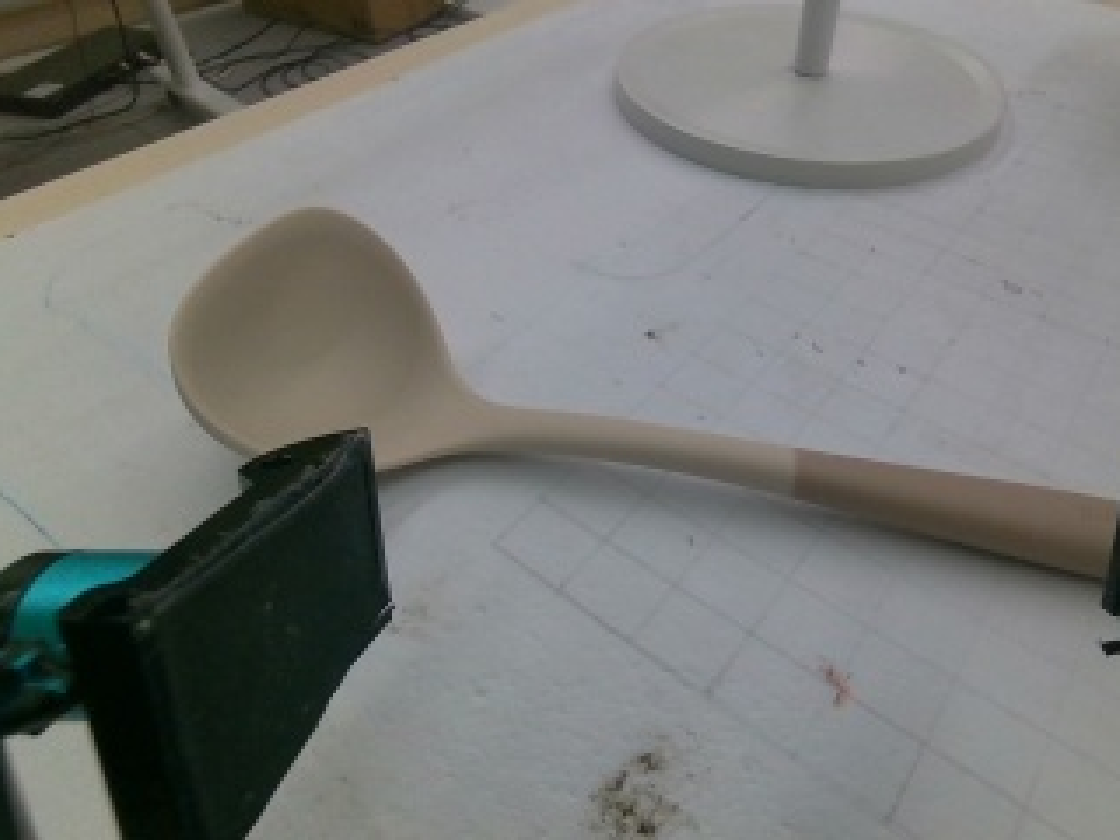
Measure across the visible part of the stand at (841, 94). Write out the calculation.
Physical span ~ 20.5 cm
Edges: (614, 94), (1002, 94)
Apparent span = 1002 - 614 = 388 px
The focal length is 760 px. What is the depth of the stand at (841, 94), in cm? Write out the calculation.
Depth = focal length * physical span / apparent span = 760 * 20.5 / 388 = 40.2 cm
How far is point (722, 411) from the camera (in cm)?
24.8
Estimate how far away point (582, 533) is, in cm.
21.4
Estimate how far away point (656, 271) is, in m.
0.300
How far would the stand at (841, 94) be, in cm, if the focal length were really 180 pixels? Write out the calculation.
Depth = focal length * physical span / apparent span = 180 * 20.5 / 388 = 9.5 cm
